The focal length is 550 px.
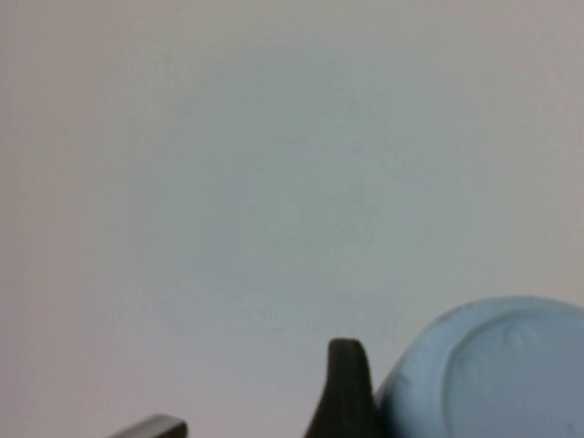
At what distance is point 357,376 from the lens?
0.10 m

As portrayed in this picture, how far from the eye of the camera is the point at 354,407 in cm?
9.1

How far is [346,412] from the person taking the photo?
0.295 feet

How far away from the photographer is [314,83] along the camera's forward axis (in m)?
0.35

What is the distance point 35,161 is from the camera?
0.40 m

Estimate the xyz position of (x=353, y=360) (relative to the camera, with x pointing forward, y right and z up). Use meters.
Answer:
(0.106, 0.013, -0.026)

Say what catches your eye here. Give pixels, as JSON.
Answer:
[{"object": "light blue cup", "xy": [493, 374]}]

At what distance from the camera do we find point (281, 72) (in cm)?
36.2

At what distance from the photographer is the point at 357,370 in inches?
4.02

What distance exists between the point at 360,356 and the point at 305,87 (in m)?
0.27

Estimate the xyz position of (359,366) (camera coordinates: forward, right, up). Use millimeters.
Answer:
(104, 14, -26)

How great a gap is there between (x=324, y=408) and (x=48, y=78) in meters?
0.38

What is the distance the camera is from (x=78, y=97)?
0.39 m
